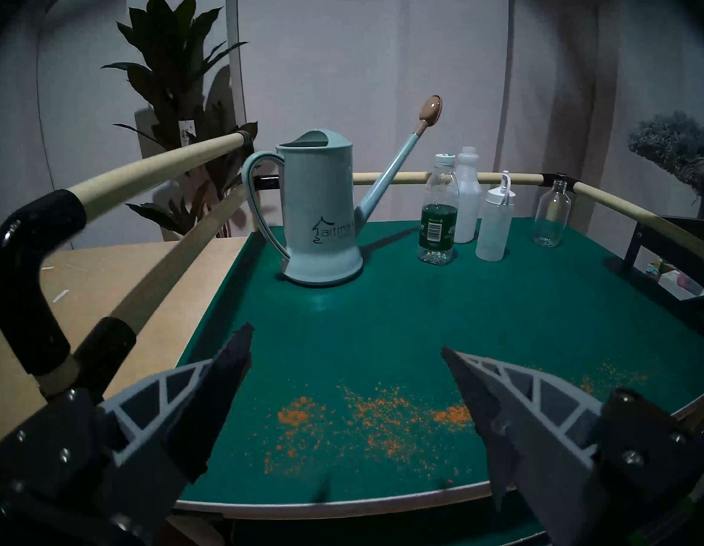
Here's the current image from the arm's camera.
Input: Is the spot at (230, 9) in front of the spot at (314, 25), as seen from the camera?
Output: Yes
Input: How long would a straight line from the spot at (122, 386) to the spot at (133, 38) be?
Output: About 123.3 centimeters
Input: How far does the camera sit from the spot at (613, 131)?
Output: About 144.0 centimeters
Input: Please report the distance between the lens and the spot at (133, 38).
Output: About 82.3 centimeters
